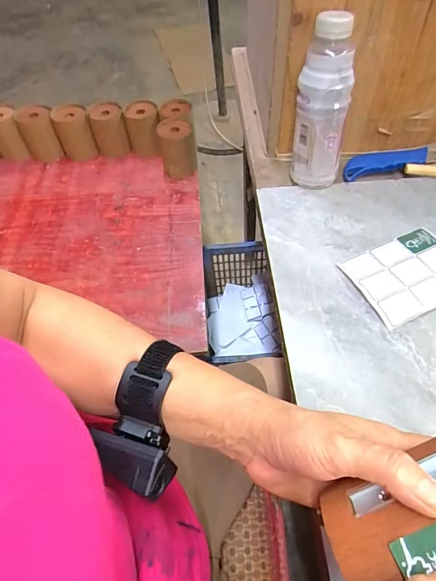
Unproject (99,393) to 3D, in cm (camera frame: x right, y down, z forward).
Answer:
(-8.6, 7.5, 27.9)

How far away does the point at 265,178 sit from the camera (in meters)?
0.561

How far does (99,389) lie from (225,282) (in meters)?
0.892

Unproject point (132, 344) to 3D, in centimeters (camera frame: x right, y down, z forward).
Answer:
(-6.5, 4.2, 29.4)

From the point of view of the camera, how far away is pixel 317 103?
446 millimetres

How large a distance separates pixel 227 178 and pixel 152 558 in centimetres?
146.4

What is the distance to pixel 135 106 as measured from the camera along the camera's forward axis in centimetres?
95.3

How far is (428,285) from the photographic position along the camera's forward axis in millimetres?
421

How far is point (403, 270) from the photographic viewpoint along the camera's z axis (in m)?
0.435

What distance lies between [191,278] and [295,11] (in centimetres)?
47.0

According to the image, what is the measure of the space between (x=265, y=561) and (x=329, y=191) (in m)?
0.478

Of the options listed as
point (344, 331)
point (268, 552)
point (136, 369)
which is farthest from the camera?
point (268, 552)

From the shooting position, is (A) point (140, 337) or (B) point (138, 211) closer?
(A) point (140, 337)

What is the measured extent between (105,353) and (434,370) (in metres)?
0.316

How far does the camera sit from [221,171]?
1.635 metres

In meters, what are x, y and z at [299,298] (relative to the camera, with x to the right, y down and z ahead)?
(0.093, 0.009, 0.427)

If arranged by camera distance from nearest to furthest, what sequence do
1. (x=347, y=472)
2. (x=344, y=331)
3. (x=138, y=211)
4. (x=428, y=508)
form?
(x=428, y=508) < (x=347, y=472) < (x=344, y=331) < (x=138, y=211)

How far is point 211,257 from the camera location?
1.074 meters

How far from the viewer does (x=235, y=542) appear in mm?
450

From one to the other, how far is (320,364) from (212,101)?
1.827m

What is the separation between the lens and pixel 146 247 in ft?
2.684

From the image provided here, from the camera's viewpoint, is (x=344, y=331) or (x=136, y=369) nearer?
(x=136, y=369)

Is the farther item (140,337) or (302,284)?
(302,284)
